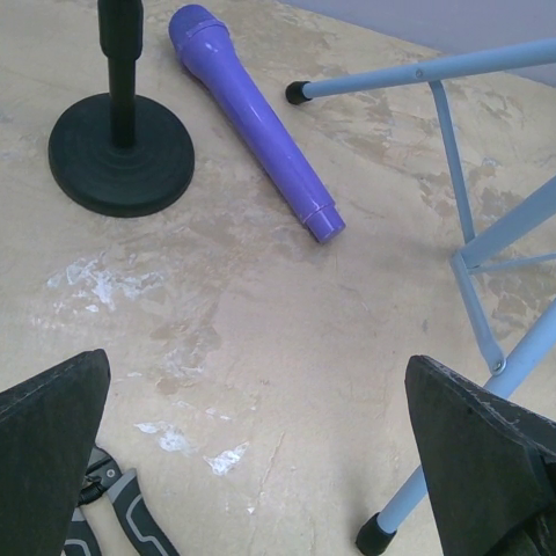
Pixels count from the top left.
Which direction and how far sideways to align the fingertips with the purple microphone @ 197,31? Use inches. 2.5 in to the left
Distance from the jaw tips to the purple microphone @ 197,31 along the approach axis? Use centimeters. about 34.9 cm
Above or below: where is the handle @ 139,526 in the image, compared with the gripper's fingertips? below
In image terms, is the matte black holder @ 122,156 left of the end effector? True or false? true
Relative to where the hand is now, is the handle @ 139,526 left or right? left
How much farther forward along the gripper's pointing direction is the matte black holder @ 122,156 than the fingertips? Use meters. about 0.238 m
